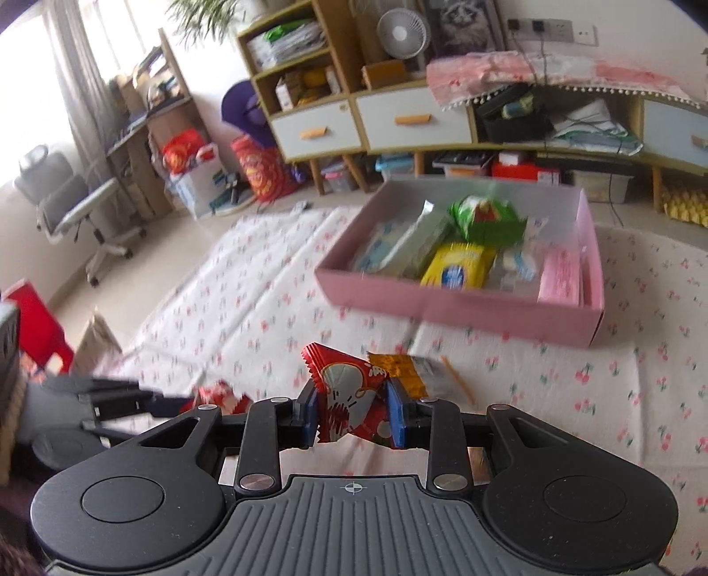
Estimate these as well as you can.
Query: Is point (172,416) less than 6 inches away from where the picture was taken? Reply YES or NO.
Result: NO
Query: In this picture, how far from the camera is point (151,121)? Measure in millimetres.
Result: About 1397 millimetres.
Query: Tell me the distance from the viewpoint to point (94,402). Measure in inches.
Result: Roughly 6.1 inches.
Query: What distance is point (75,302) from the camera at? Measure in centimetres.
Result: It's about 163.2 centimetres away.
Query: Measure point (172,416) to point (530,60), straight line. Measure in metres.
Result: Around 1.074 metres.
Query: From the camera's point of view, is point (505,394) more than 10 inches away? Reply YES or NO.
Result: NO
